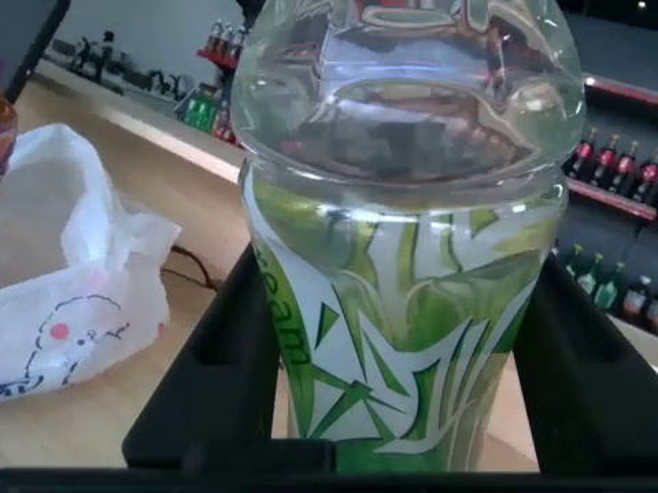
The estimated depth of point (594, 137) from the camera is 184.8 cm.
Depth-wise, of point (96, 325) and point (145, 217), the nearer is point (96, 325).
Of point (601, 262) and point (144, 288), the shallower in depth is point (144, 288).
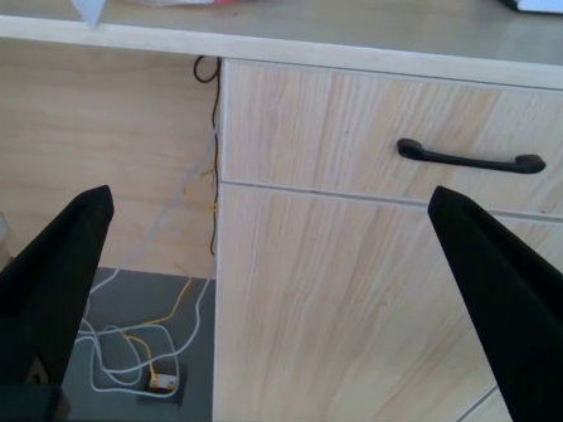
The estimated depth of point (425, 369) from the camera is 68.0 cm.
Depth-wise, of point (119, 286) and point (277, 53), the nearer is point (277, 53).
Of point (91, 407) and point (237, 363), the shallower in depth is point (237, 363).
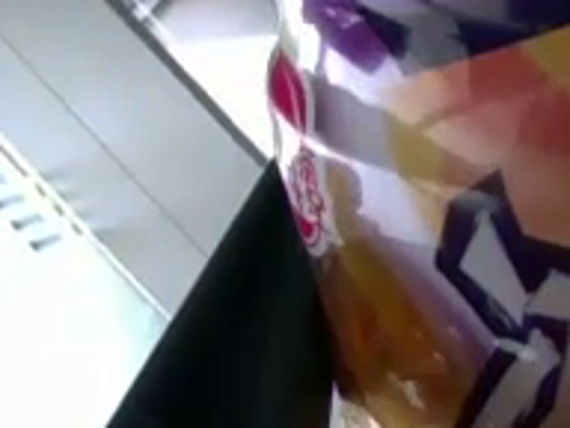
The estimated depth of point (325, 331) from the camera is 9.9 cm.
